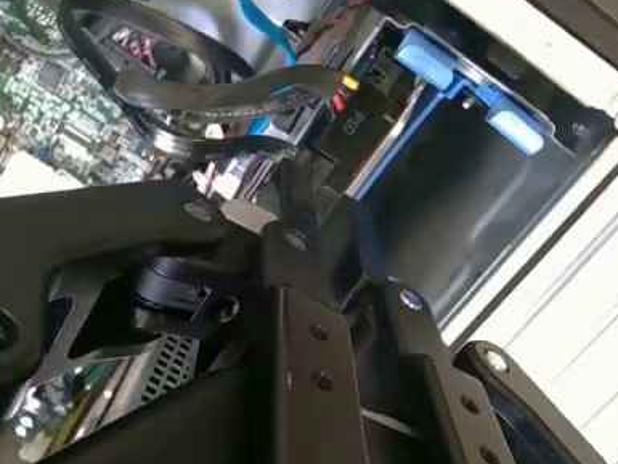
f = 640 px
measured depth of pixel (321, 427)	8 centimetres
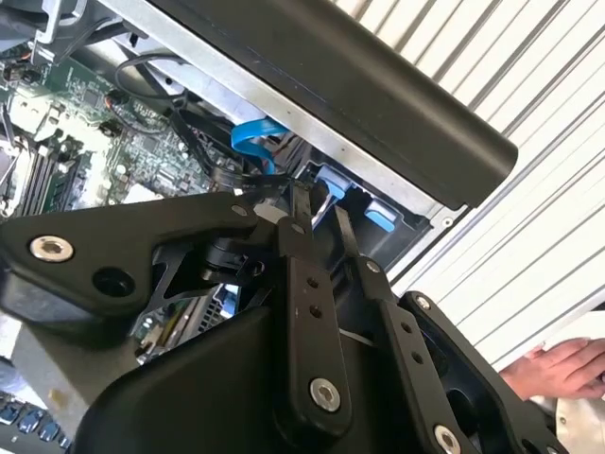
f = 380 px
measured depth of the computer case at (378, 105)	15 centimetres
